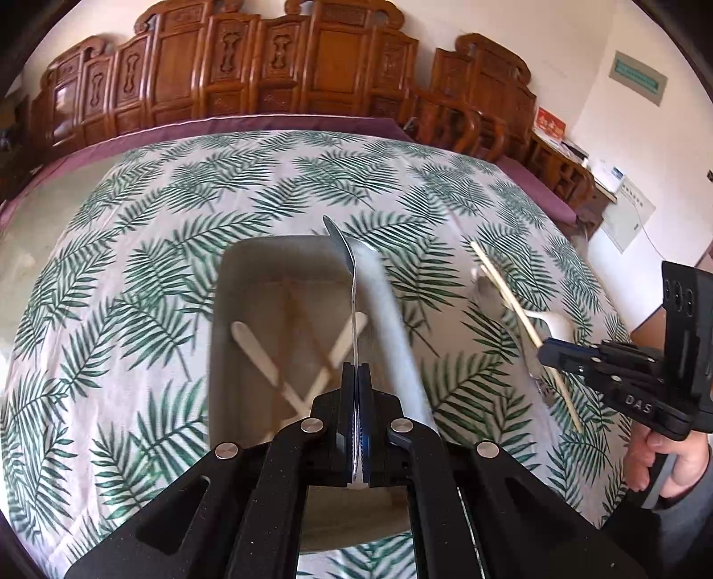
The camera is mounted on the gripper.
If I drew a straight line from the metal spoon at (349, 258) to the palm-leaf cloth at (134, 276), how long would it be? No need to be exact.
approx. 22cm
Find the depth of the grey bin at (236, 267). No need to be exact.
approx. 20cm
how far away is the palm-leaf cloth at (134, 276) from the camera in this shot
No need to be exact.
approx. 21cm
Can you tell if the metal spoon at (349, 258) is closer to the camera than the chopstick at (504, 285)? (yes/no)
yes
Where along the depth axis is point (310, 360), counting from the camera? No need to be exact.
approx. 20cm
